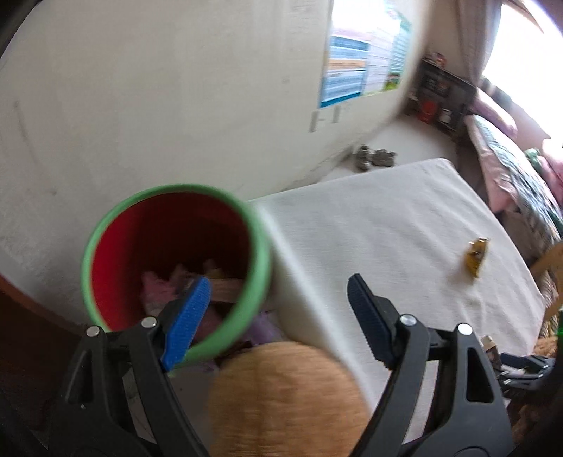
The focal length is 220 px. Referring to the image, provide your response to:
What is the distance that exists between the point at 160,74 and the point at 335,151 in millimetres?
929

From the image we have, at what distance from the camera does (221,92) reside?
0.39 m

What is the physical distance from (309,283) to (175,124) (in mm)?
370

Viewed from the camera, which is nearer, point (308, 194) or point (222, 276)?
point (308, 194)

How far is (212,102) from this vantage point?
1.277ft

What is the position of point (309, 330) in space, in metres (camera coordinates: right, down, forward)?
(0.027, 0.101, 0.181)

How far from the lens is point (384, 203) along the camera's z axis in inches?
12.98

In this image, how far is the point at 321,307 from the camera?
0.20 m

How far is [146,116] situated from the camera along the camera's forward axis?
0.970ft

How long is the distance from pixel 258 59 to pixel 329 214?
393 millimetres

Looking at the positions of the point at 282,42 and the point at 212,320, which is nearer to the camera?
the point at 212,320

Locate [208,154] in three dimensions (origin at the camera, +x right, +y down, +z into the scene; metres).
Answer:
(-0.168, -0.157, 0.470)

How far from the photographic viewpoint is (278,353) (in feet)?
0.47

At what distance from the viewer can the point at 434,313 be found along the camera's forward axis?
0.694ft

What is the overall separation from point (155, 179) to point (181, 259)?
0.18m

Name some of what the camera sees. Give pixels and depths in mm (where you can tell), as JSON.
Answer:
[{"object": "poster", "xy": [366, 59], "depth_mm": 722}, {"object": "yellow wrapper", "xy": [477, 257]}, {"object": "bed", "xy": [510, 165]}]

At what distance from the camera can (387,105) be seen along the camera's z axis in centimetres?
131.9

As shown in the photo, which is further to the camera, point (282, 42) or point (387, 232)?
point (282, 42)
